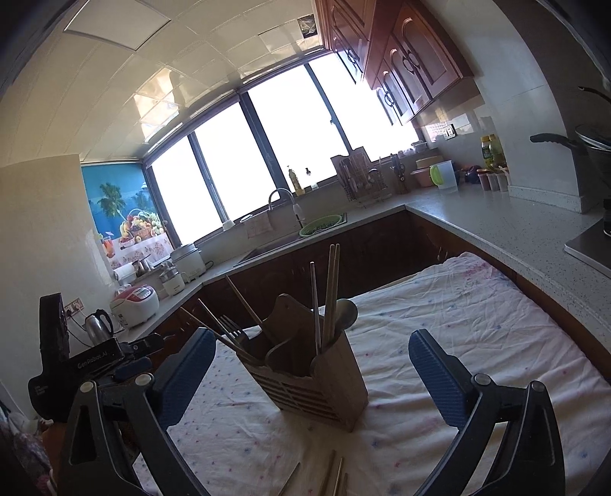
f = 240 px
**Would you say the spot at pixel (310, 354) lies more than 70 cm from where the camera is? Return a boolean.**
False

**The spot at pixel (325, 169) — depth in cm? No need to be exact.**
About 188 cm.

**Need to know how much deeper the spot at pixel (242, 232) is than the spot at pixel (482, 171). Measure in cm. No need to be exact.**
About 123 cm.

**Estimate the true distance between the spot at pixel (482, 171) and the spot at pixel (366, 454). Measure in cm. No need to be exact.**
About 107 cm.

